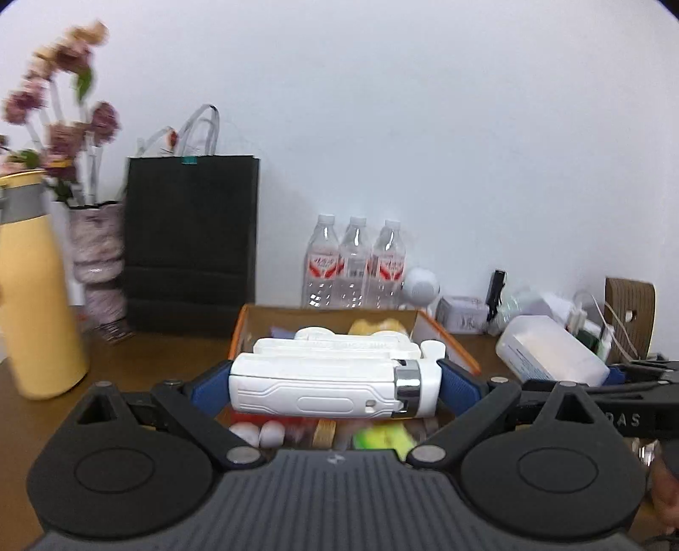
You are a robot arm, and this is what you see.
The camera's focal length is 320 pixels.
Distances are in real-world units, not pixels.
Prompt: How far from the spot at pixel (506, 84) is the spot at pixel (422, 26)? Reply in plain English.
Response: The distance is about 0.246m.

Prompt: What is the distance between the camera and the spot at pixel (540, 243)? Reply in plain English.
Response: 0.728m from the camera.

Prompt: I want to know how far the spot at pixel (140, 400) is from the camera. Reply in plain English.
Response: Roughly 0.082m from the viewpoint.

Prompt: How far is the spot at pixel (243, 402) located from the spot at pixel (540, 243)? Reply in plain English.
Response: The distance is about 0.854m.

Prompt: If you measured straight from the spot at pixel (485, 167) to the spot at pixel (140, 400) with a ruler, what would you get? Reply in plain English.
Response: The distance is about 0.758m.

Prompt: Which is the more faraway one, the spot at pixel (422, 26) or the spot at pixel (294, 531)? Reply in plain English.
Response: It would be the spot at pixel (422, 26).

